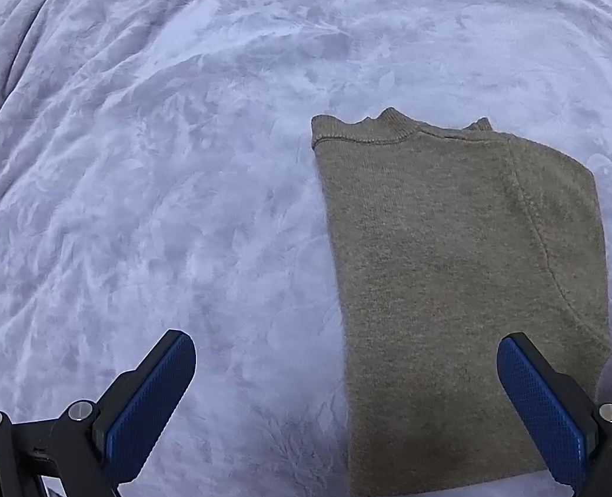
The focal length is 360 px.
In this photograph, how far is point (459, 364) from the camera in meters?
0.236

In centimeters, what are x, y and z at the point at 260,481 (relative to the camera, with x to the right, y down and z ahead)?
(-4.2, 19.2, 25.6)

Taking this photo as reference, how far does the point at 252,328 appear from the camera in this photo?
28.9 cm

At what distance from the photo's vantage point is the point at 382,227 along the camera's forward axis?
0.266 m

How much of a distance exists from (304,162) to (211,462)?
276mm

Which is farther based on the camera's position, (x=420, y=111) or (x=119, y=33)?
(x=119, y=33)

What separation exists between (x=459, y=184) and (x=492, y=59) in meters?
0.177

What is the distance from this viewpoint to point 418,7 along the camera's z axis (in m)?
0.338

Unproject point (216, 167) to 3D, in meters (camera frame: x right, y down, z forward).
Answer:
(-0.086, -0.075, 0.334)

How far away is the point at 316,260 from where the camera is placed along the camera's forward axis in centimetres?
29.7

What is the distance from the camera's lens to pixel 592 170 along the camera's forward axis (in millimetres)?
275

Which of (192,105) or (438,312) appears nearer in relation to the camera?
(438,312)

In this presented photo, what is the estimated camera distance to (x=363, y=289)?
25.5 cm

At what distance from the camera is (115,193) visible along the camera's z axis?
34.7cm

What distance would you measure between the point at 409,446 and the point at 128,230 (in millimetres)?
314

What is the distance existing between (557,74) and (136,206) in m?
0.471

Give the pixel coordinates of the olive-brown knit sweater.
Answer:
(459, 299)

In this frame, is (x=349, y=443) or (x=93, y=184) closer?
(x=349, y=443)

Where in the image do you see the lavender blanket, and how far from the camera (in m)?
[223, 122], 0.345 m
